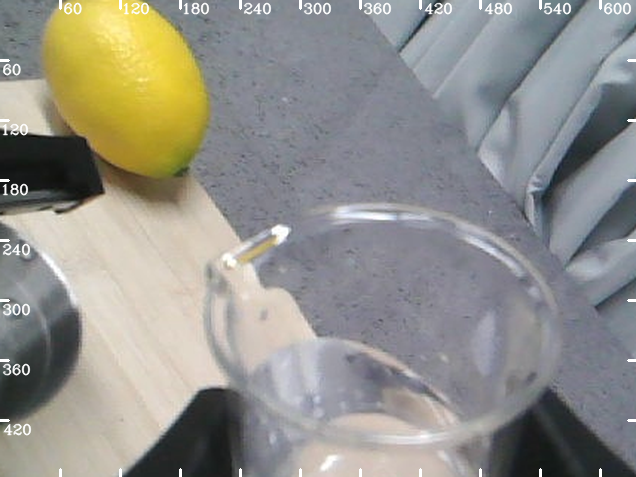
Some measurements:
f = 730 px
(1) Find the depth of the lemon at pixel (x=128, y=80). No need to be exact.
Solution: 12 in
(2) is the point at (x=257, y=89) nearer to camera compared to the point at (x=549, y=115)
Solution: yes
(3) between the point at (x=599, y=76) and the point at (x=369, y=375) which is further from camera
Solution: the point at (x=599, y=76)
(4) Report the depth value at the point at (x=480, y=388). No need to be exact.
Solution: 5 in
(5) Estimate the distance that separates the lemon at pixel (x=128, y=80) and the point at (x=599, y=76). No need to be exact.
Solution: 14 in
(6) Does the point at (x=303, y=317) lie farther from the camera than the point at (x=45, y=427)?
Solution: no
